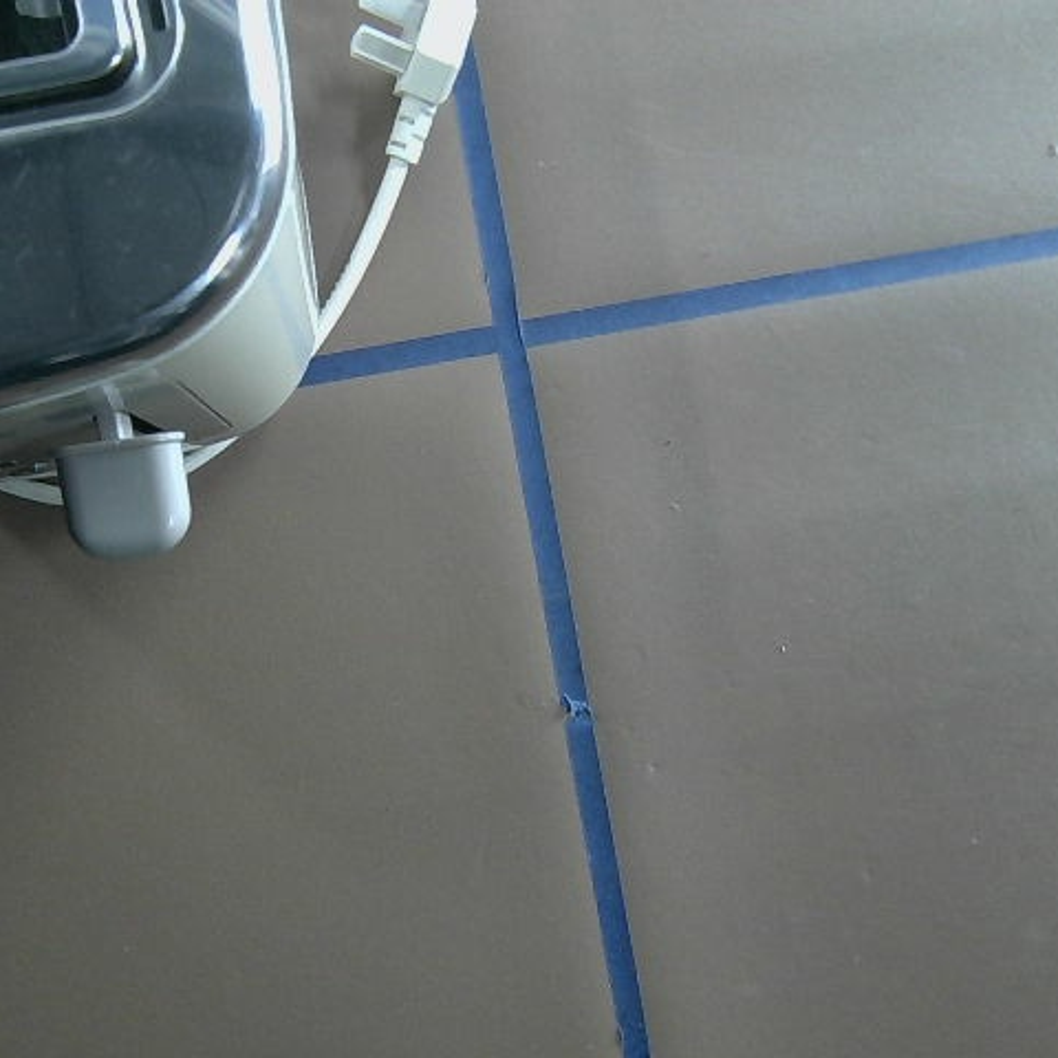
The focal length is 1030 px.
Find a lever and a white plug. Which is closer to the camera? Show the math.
Lever: pixel (128, 488), depth ≈ 22.2 cm
White plug: pixel (417, 47), depth ≈ 32.6 cm
Depths: 22.2 < 32.6
Closer to the camera: lever
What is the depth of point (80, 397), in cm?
19.3
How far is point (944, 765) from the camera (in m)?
0.37
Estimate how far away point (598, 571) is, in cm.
36.1
